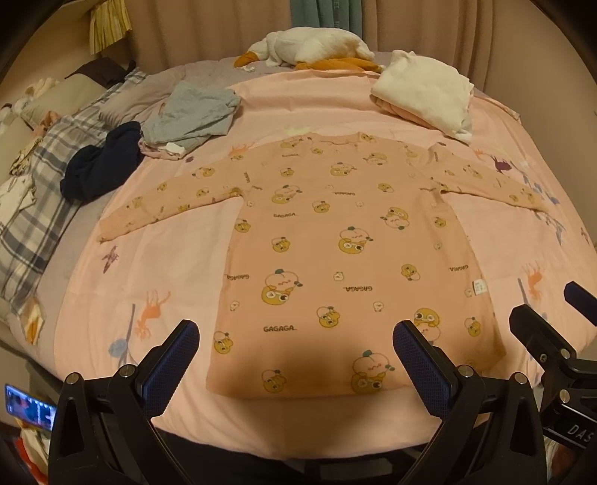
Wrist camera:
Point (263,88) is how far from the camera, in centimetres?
52.2

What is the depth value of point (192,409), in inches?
7.6

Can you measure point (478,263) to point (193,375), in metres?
0.400

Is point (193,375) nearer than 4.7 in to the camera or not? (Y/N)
N

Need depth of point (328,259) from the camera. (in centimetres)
28.2

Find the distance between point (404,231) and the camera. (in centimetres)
29.6

